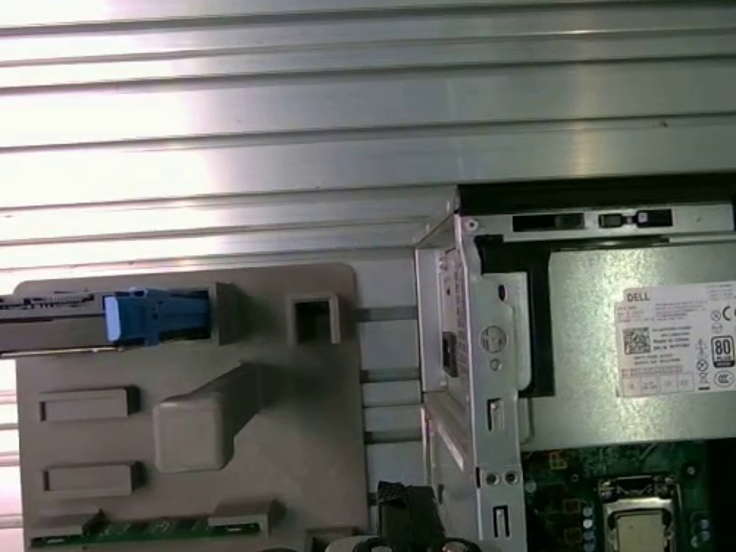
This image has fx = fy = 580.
In the actual world, the spot at pixel (100, 129) is how far from the spot at pixel (81, 109)? Roughly is fine. Reply in plain English.
Taking depth into account, the spot at pixel (100, 129) and the spot at pixel (81, 109) are 0.02 meters apart.
Distance of the square silver chip near (636, 535) relative to the spot at pixel (294, 119)? Roughly is fine. Reply in plain English.
A straight line from the spot at pixel (294, 119) to the square silver chip near (636, 535) would be 0.34 meters long.
The spot at pixel (100, 129) is less than 0.2 meters from camera, true? Answer yes or no.
No.
Camera distance of the square silver chip near (636, 535)? Roughly is fine. Reply in plain English.
The camera is separated from the square silver chip near (636, 535) by 0.35 meters.
How far does the camera sit from the spot at pixel (199, 253)? Roughly is fine. Reply in plain English.
The camera sees the spot at pixel (199, 253) at a depth of 0.38 meters.
Find the distance between the spot at pixel (551, 364) and the camera. Roughly is fine. Reply in plain English.
The spot at pixel (551, 364) has a depth from the camera of 0.21 meters.
How far into the scene is the spot at pixel (294, 119), counting from the camera? Roughly is fine. Reply in plain English.
The camera is separated from the spot at pixel (294, 119) by 0.38 meters.
